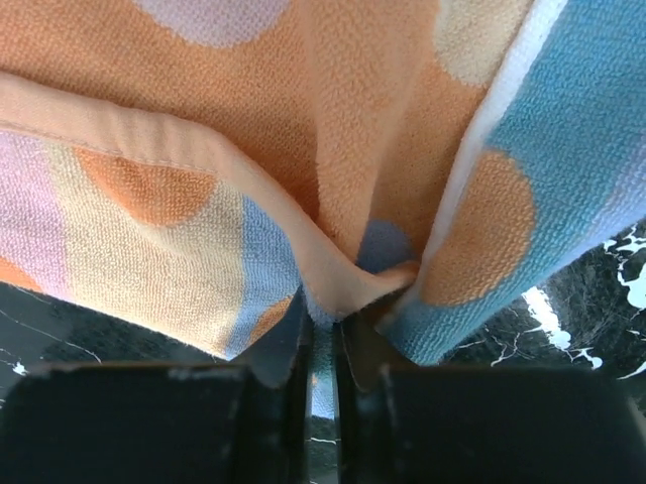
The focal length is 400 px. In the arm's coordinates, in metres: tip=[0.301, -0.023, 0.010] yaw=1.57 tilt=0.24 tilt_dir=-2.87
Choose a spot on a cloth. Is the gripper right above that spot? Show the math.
Cloth: at (209, 156)
Spot straight below the gripper: (322, 297)
Offset right in the image ≈ -0.031 m
Offset up in the image ≈ 0.058 m
Image right, in the arm's axes = (cos(yaw), sin(yaw)) = (cos(1.57), sin(1.57)) = (0.001, 1.000)
Image up, in the arm's axes = (-sin(yaw), cos(yaw)) = (-1.000, 0.001)
Move = offset right × image right + offset up × image up = -0.031 × (0.001, 1.000) + 0.058 × (-1.000, 0.001) = (-0.058, -0.031) m
Goal = tip + move = (0.301, -0.023) + (-0.058, -0.031) = (0.243, -0.054) m
Distance to move = √((-0.058)² + (-0.031)²) = 0.066 m
Lined up (within 0.02 m)? 0.066 ≥ 0.02, so no
